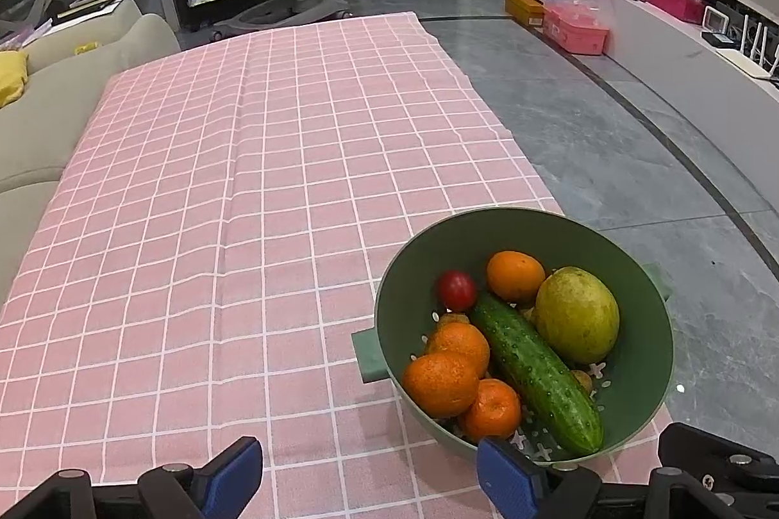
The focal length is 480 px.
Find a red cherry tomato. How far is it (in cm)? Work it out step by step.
Position in the image: (457, 289)
Edge pixels: (436, 291), (477, 291)
Span in pixels = 477 - 436 = 41 px
Physical span ~ 3.0 cm
Distance from the camera = focal length * physical span / span in pixels = 480 * 3.0 / 41 = 35.1 cm
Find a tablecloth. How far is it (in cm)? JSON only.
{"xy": [238, 193], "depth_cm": 49.7}
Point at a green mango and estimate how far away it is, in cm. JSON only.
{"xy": [577, 313], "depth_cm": 29.8}
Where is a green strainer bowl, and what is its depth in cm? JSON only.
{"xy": [404, 262], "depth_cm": 32.0}
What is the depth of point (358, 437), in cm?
32.9
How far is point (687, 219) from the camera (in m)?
1.023
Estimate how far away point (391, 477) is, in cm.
31.1
